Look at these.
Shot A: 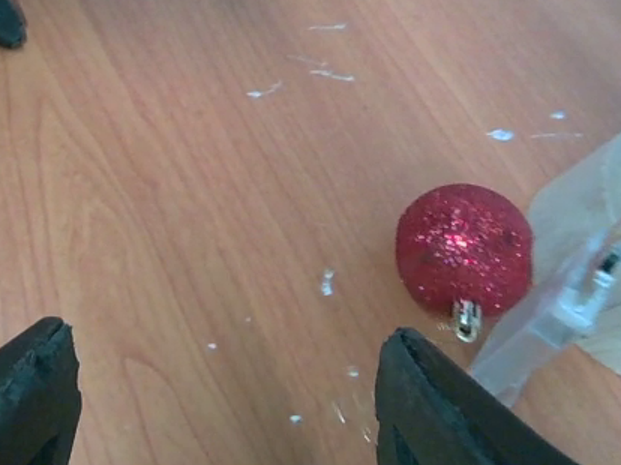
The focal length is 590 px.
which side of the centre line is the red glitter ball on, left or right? Right.
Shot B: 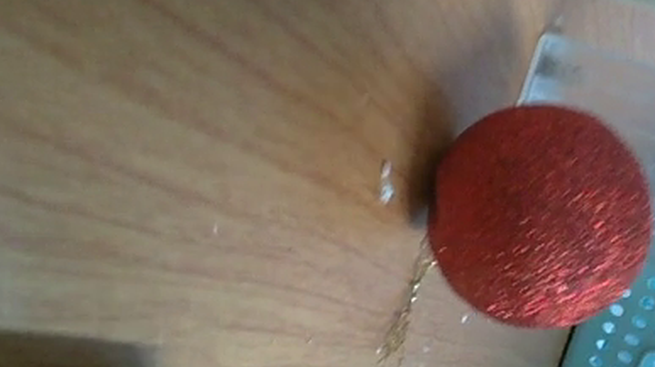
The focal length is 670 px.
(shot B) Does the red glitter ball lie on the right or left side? Right.
